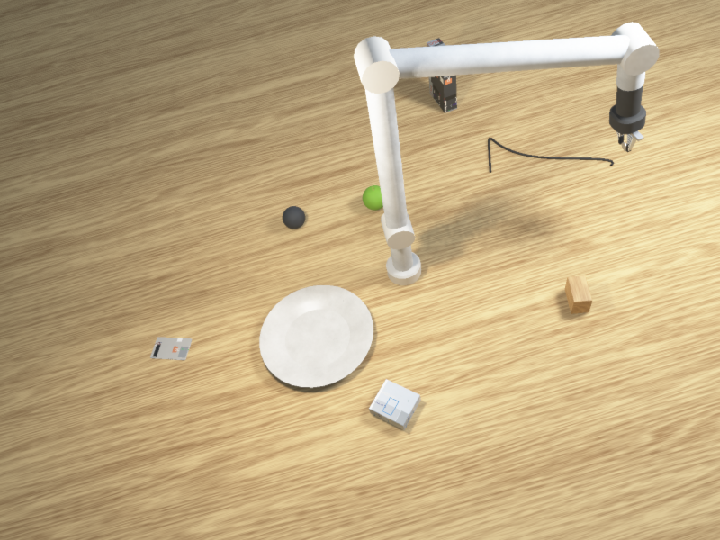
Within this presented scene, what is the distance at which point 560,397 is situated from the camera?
3.937 ft

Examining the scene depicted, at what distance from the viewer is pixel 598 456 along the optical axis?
3.697ft

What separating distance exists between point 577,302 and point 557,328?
2.67 inches

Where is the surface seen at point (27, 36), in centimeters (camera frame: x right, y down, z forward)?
(-121.0, -85.0, 226.1)

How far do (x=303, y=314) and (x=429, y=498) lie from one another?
1.579ft

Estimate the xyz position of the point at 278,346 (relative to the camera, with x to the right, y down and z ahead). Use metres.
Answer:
(-0.177, 0.167, 1.347)

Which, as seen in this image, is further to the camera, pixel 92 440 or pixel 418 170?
pixel 418 170

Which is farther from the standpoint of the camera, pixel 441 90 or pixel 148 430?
pixel 441 90

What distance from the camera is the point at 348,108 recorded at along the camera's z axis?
1.774 m

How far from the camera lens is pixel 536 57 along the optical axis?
0.990m

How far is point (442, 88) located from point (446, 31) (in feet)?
1.215

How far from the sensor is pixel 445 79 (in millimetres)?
1614

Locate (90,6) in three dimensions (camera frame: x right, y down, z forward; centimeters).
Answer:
(-100.5, -98.2, 231.7)

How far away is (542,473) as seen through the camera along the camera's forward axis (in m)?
1.124

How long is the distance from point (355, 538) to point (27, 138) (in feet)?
5.155

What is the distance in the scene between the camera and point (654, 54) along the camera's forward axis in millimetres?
1020

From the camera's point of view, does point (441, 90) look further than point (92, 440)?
Yes

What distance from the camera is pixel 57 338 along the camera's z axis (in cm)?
145.8

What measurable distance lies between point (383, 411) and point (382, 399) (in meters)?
0.027

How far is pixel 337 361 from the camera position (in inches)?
51.53

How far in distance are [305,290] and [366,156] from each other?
0.449 meters
